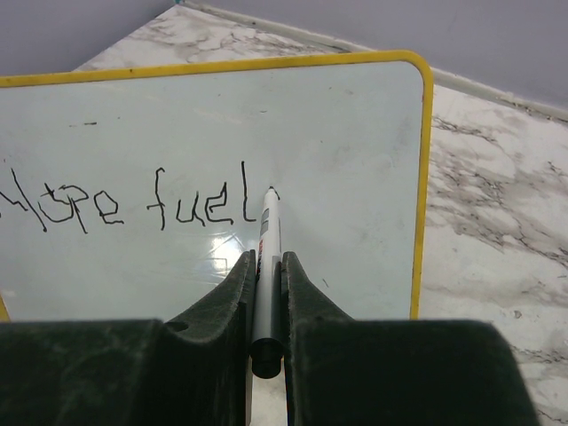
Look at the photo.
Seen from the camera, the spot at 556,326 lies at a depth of 29.5 cm.
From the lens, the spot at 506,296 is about 31.0 cm away.
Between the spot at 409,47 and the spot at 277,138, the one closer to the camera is the spot at 277,138.
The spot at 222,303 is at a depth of 9.0 cm.
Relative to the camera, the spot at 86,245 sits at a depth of 22.7 cm.
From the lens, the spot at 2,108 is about 19.9 cm away.
